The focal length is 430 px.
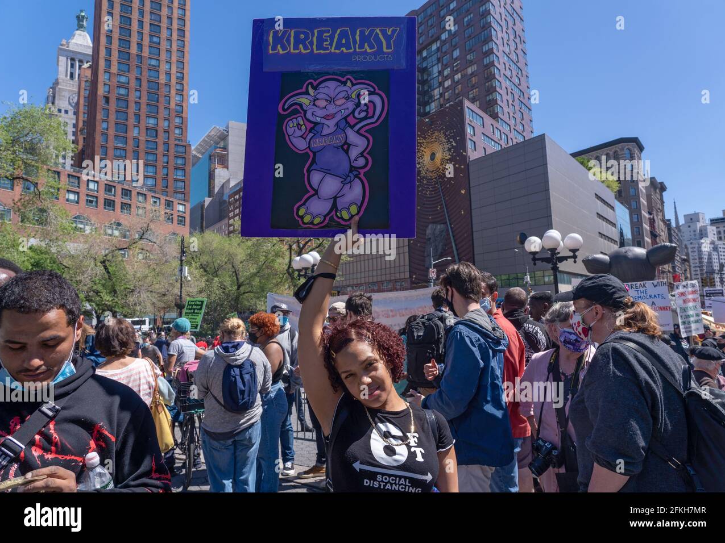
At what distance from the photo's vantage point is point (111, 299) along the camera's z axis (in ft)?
104

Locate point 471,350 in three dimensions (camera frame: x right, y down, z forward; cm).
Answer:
(71, 52, 278)

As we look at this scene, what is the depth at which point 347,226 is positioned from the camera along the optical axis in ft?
8.45

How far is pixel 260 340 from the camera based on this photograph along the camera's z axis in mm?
5031

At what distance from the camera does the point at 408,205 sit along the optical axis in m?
2.59

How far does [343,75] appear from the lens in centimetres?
281

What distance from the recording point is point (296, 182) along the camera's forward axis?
106 inches

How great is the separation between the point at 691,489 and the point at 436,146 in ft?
227

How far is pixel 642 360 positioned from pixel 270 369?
3.56 meters

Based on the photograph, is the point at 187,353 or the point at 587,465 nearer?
the point at 587,465

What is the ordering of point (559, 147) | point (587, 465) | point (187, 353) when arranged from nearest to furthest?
point (587, 465) → point (187, 353) → point (559, 147)

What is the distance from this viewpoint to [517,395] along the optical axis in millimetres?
3376

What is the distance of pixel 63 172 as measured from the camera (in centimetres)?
6452

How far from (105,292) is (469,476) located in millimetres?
34699

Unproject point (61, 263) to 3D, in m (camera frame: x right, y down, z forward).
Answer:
(-20.07, -0.51, 28.64)

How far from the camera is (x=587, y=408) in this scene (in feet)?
6.82

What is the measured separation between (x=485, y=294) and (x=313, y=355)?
2301 millimetres

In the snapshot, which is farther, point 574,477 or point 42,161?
point 42,161

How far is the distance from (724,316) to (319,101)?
47.9ft

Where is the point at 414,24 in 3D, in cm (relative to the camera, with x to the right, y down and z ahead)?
(35, -164, 284)

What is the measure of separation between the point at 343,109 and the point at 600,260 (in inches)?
351

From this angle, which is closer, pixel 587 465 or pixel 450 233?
pixel 587 465

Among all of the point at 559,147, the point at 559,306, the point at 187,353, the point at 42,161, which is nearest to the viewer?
the point at 559,306
